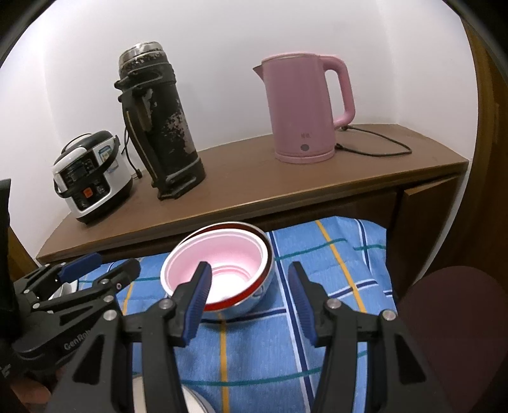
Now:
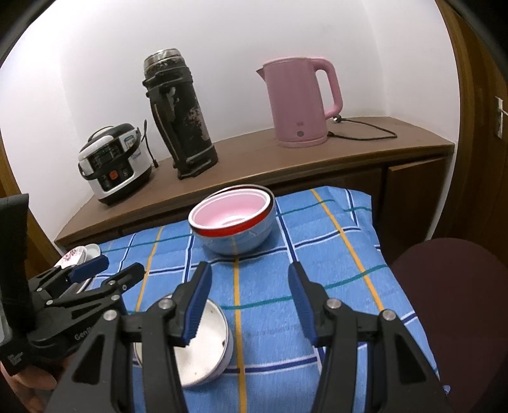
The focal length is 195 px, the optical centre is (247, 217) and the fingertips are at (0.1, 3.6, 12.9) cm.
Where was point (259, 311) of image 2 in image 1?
[250, 392]
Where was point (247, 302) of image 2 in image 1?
[236, 379]
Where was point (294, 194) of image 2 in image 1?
[296, 227]
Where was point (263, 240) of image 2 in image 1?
[256, 304]
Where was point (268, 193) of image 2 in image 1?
[265, 241]
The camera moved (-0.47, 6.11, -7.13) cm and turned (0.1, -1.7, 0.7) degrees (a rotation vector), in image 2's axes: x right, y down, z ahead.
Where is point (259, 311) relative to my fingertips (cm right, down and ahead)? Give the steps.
Match in image 1: (250, 392)
Lens distortion: too large to triangulate
Estimated depth ≈ 20.3 cm
Right of the camera ≈ 1.4 cm
Down from the camera ≈ 10.7 cm
Offset = (right, down, depth) - fingertips = (1.4, 10.7, 20.3) - (0.1, 3.6, 12.9) = (1.3, 7.1, 7.4) cm
Would closing now pinch that exact spot? no
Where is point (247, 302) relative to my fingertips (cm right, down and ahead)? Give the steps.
Match in image 1: (236, 379)
Lens distortion: too large to triangulate
Estimated depth ≈ 21.6 cm
Right of the camera ≈ 0.0 cm
Down from the camera ≈ 10.0 cm
Offset = (right, down, depth) - fingertips = (0.0, 10.0, 21.6) - (0.1, 3.6, 12.9) = (-0.1, 6.4, 8.7) cm
Would closing now pinch that exact spot? no
